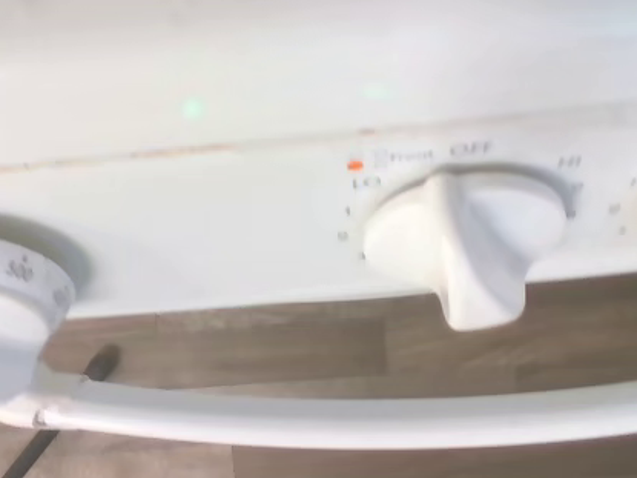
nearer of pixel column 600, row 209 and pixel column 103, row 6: pixel column 103, row 6
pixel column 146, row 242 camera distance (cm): 23.6
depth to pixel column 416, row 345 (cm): 114.5
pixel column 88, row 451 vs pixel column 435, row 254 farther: pixel column 88, row 451
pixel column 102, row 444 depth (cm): 112.9
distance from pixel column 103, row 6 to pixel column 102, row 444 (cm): 102.4
